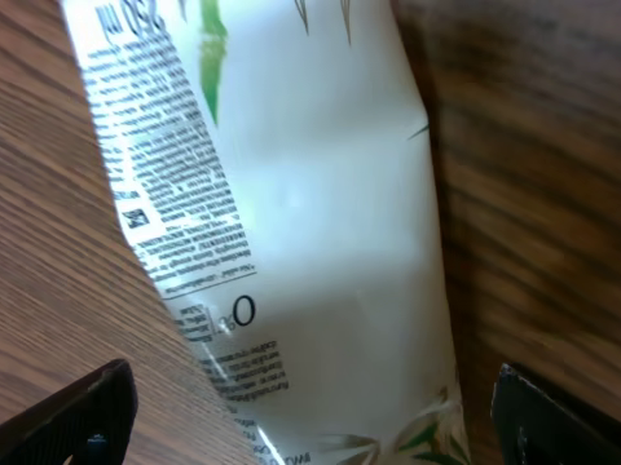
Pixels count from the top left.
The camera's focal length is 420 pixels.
1. Which is the more faraway one, the surface at (184, 439) or the surface at (533, 296)? Return JSON.
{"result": "surface at (184, 439)"}
2. Estimate depth: the surface at (276, 367). I need it in cm. Return JSON.
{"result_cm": 8.0}
3. Report the depth difference of the surface at (87, 349) with respect to the surface at (342, 118). I need it in cm. Return JSON.
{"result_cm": 8.7}
4. Compute the norm of the vector from the surface at (87, 349) to the surface at (256, 127). I need it in cm. Return JSON.
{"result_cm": 13.4}
5. Between the surface at (276, 367) and the surface at (533, 296), how far is it, in cm? Return JSON.
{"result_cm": 6.8}
6. The surface at (256, 127) — depth, in cm? Return JSON.
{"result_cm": 7.4}
7. Please tell me the depth of the surface at (489, 92) as seen from the camera. I need it in cm. Return JSON.
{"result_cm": 9.1}
8. What's the distance between the surface at (342, 118) and the surface at (489, 92), in cm? Return JSON.
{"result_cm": 3.8}
